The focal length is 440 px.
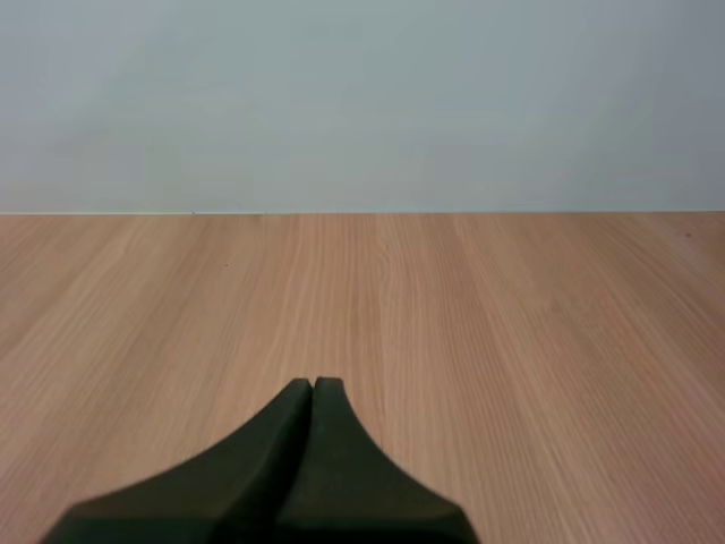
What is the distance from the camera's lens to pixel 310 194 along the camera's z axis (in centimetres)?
46.9

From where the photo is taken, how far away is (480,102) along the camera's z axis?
41.8 centimetres

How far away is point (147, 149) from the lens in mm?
440

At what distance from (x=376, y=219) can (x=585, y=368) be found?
25.2 centimetres

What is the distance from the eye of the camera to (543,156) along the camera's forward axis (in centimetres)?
44.9

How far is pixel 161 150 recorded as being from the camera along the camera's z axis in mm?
441

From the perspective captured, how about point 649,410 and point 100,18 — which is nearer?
point 649,410

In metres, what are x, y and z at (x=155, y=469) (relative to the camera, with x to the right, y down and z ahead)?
(-0.113, 0.105, 0.235)

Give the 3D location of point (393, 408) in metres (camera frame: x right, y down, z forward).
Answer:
(0.017, 0.081, 0.268)

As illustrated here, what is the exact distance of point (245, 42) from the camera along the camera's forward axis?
1.264ft

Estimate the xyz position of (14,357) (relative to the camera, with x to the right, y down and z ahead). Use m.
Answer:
(-0.245, 0.057, 0.303)

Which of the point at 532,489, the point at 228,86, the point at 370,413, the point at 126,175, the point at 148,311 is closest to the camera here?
the point at 532,489

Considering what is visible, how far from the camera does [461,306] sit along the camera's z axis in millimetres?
349

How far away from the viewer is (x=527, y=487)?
227 millimetres

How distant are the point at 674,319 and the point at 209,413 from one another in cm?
34.5

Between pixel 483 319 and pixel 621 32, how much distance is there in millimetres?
289

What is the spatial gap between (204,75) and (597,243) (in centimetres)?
40.6

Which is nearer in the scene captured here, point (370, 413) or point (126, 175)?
point (370, 413)

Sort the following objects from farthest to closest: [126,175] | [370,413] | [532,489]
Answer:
[126,175], [370,413], [532,489]

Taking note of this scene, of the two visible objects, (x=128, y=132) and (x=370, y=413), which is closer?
(x=370, y=413)

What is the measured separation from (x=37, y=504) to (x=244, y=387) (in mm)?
116

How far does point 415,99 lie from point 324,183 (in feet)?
0.41

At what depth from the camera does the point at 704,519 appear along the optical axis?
0.21 m
